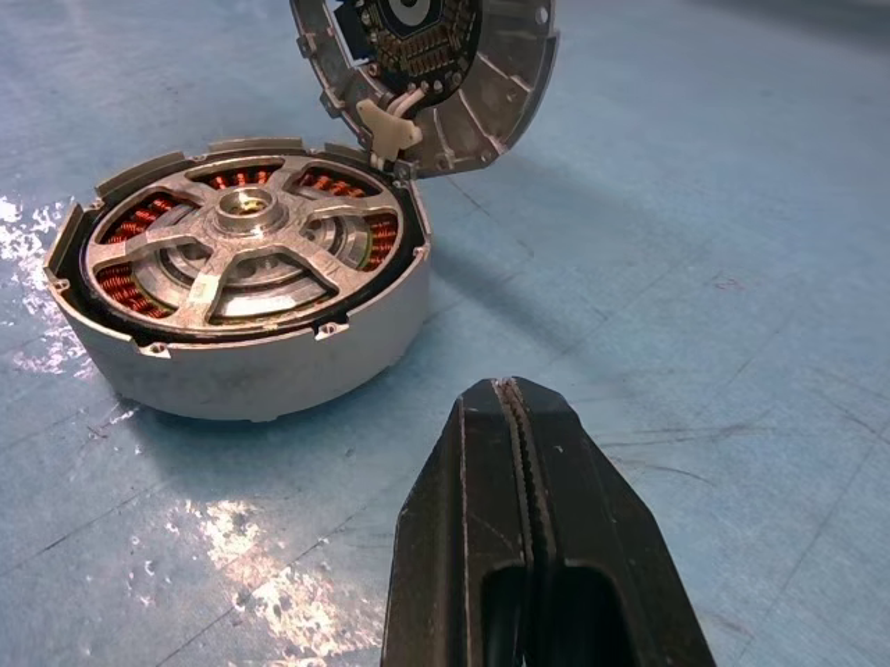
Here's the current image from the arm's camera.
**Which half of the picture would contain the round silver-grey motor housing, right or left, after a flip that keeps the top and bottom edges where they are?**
right

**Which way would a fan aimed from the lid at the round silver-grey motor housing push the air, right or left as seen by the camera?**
left

